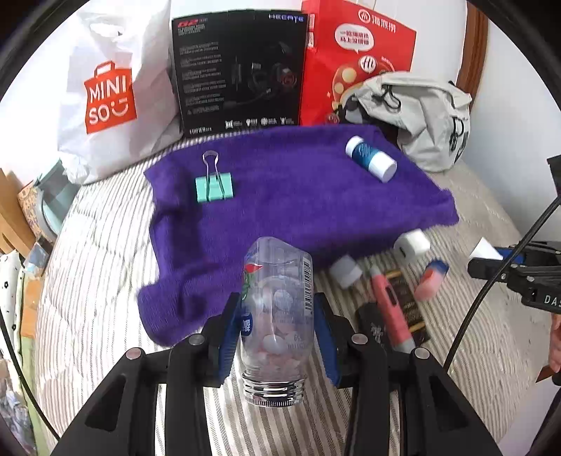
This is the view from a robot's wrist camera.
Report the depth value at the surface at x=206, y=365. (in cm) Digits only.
6.5
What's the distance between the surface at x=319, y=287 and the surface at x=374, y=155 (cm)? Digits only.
20.1
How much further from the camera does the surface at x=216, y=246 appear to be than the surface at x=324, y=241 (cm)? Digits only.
3.4
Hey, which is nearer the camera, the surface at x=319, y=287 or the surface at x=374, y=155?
surface at x=319, y=287
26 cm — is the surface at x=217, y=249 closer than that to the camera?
Yes
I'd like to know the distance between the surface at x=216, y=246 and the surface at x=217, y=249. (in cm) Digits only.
0.5
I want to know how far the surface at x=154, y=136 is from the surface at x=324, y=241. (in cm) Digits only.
31.1
